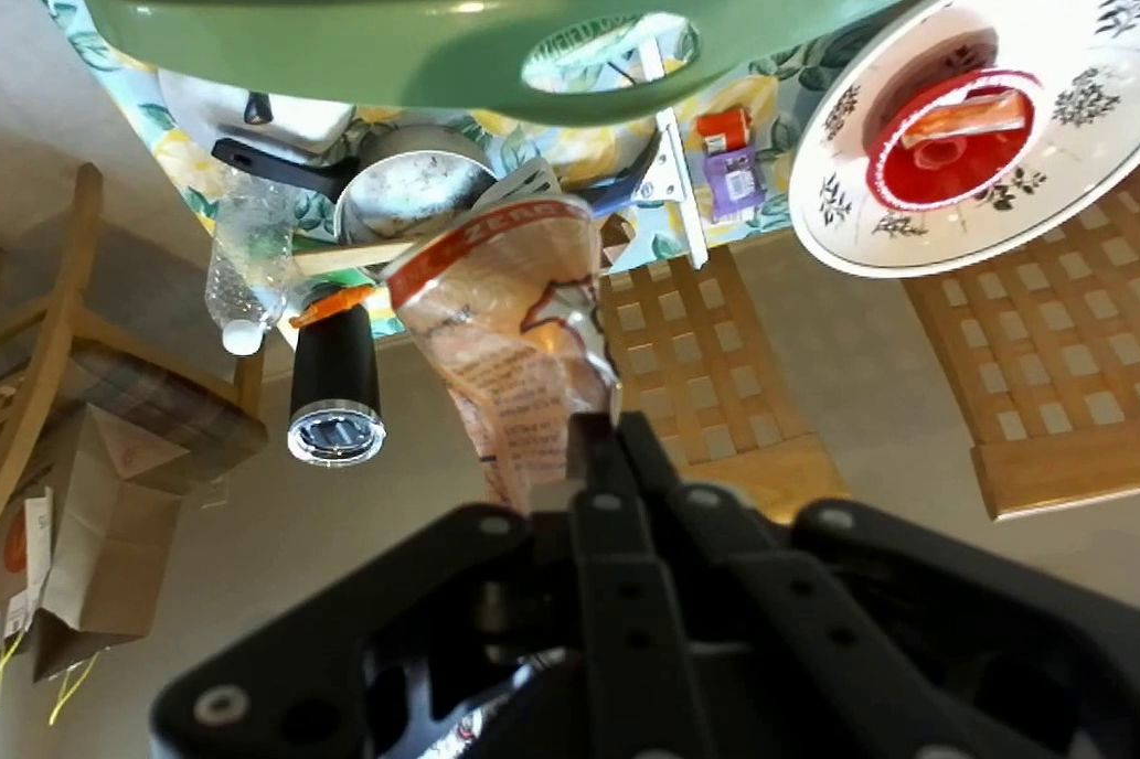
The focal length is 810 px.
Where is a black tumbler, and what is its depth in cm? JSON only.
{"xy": [338, 426], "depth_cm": 77.7}
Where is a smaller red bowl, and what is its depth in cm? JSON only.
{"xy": [931, 175], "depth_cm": 75.0}
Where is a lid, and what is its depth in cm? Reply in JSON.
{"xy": [240, 332], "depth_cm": 63.6}
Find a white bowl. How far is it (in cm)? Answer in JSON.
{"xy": [1054, 21], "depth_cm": 67.7}
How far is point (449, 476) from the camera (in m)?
1.78
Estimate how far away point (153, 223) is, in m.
1.77
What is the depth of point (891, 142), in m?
0.72
